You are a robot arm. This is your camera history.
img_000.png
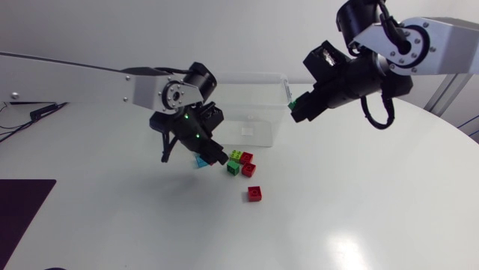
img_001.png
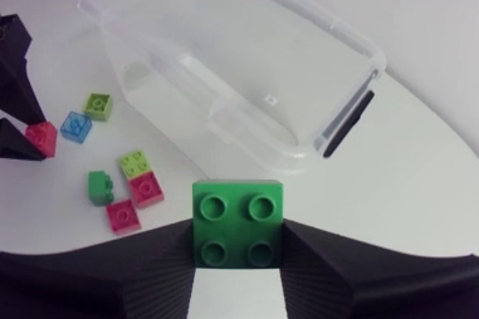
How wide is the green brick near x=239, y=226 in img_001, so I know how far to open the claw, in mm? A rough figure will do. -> 31 mm
